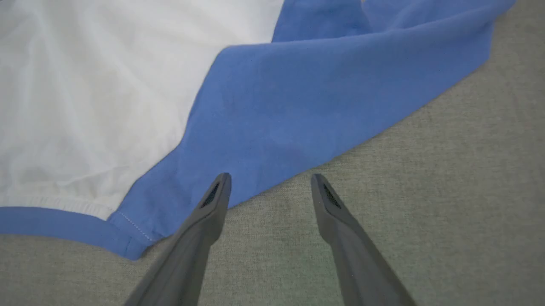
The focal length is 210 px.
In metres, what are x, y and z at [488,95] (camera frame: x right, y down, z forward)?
(0.142, -0.037, 0.130)

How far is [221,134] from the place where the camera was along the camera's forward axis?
0.148m

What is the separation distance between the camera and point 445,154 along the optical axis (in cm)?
12.2

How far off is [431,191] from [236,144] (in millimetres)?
124

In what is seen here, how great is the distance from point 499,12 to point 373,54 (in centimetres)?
10.3

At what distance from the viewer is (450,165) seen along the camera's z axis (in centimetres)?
12.1

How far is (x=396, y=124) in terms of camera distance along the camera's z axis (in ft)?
0.438

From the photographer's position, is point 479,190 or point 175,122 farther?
point 175,122

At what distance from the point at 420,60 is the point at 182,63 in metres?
0.174

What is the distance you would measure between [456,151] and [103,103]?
0.250 metres

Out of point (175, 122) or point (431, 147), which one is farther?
point (175, 122)

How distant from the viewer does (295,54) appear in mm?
142

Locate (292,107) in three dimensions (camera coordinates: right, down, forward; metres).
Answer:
(0.015, -0.031, 0.146)

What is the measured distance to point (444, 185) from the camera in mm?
119

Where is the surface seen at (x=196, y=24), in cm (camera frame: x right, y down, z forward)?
(-6.2, -10.5, 17.1)

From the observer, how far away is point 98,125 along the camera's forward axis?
6.14 inches

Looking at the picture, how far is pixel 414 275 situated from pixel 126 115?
21.7 centimetres

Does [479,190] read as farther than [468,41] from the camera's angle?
No

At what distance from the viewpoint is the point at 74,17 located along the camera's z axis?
202 mm

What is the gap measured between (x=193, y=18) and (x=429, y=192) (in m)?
0.213

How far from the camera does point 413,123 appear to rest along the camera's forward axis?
0.427 feet
